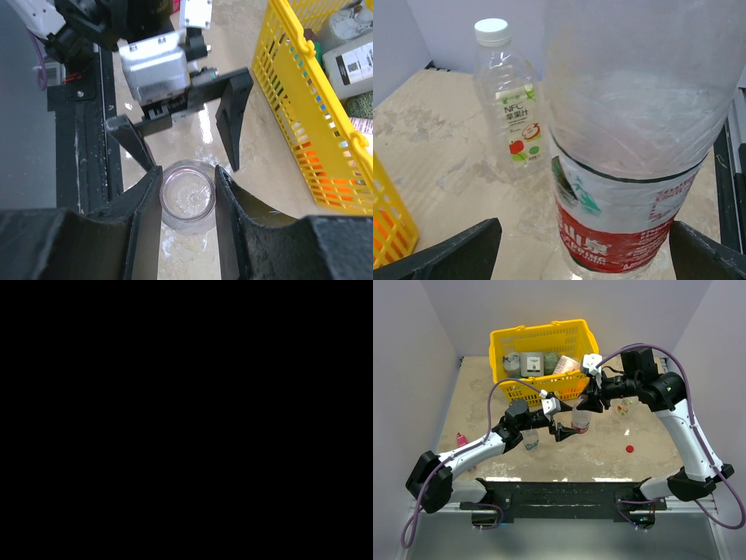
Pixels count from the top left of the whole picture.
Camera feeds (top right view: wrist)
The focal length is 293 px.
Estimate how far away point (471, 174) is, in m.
0.49
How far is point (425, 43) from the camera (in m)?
0.73
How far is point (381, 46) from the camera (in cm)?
62.0
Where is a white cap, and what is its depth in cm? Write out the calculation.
Position in the image: (491, 28)
Endpoints: (474, 32), (510, 32)
Apparent size = 510 - 474 = 36 px
Actual size ≈ 4.0 cm
Depth = focal length * actual size / apparent size = 293 * 4.0 / 36 = 32.6 cm
